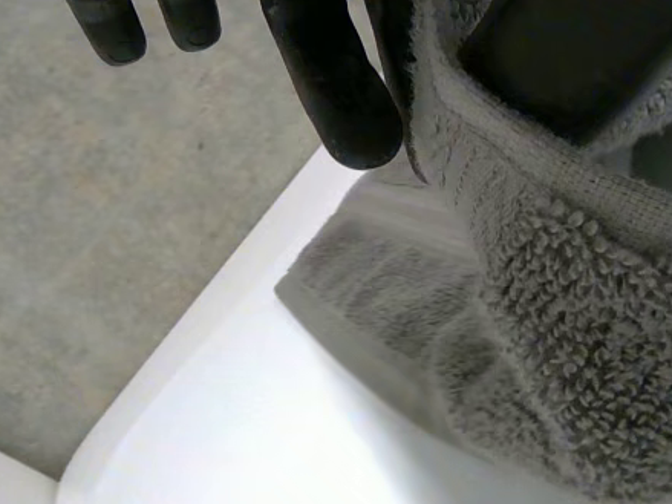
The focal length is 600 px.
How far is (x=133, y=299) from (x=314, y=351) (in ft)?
1.162

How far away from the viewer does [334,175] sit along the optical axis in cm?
56.2

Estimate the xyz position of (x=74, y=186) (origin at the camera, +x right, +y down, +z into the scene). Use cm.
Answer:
(-25.8, -6.6, 60.6)

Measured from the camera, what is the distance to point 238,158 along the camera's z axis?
654mm

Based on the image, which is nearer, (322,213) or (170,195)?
(322,213)

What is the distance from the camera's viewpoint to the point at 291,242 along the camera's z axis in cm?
52.5

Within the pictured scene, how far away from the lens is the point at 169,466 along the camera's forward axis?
16.29 inches

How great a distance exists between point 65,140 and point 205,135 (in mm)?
135

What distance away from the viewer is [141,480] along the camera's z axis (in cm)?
43.9

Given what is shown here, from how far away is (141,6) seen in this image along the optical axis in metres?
0.597

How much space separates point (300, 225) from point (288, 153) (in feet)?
0.541

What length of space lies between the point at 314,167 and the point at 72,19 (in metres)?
0.274

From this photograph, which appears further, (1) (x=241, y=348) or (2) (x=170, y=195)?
(2) (x=170, y=195)

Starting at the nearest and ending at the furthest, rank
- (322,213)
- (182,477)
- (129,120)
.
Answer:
(182,477) → (322,213) → (129,120)

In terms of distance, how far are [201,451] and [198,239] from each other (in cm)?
30.7

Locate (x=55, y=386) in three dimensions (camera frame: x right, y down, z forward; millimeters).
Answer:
(-283, 136, 633)

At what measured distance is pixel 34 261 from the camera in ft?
1.991

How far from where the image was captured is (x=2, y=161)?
0.582 metres

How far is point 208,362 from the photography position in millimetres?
487

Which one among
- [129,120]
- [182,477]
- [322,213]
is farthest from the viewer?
[129,120]

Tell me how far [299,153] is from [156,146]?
0.496 ft

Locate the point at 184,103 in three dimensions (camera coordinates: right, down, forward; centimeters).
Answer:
(-15.7, -15.5, 62.6)

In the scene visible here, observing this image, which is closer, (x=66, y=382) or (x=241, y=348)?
(x=241, y=348)
